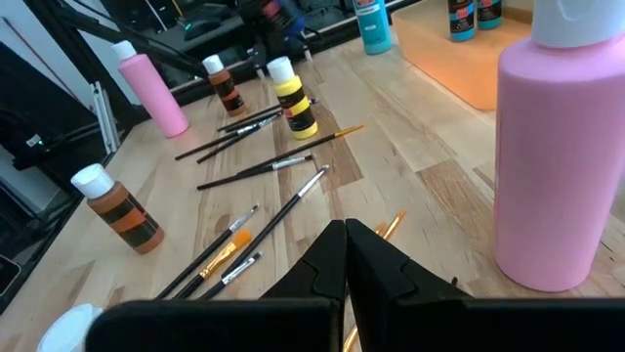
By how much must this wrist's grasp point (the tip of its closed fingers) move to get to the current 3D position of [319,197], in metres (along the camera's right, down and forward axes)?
(-0.010, 0.003, 0.206)

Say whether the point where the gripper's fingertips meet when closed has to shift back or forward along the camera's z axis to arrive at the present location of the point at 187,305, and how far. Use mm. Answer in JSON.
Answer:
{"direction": "back", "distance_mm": 75}

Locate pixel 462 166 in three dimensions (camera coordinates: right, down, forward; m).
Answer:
(0.130, -0.008, 0.285)

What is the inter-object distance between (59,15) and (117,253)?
495mm

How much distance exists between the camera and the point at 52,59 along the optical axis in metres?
2.626

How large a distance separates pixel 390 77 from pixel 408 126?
14.6 centimetres

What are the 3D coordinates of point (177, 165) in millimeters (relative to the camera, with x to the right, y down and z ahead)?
(-212, -15, 471)

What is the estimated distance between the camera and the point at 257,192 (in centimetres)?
35.5

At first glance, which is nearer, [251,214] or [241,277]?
[241,277]

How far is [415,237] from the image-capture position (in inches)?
9.60

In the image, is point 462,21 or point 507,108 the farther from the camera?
point 462,21

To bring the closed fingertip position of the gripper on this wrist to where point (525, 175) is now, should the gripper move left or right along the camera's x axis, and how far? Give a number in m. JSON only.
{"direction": "right", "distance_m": 0.085}

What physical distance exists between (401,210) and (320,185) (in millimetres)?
94

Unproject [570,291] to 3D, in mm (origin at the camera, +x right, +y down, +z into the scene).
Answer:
(146, 67, 182)

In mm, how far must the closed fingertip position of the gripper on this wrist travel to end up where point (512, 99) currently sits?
89

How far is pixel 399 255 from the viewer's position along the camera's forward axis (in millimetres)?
75

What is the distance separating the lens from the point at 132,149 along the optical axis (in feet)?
1.933

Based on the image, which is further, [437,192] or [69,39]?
[69,39]

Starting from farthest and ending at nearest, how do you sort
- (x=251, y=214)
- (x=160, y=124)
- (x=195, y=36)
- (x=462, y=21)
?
(x=195, y=36), (x=160, y=124), (x=462, y=21), (x=251, y=214)

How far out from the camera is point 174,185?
429mm

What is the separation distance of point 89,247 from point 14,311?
0.084m

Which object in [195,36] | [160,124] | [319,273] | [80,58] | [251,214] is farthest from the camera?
[195,36]

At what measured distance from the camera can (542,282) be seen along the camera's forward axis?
0.182 metres

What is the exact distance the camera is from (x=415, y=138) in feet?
1.115

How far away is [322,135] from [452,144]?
0.159 m

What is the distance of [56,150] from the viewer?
70.8cm

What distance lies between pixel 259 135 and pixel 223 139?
0.219 feet
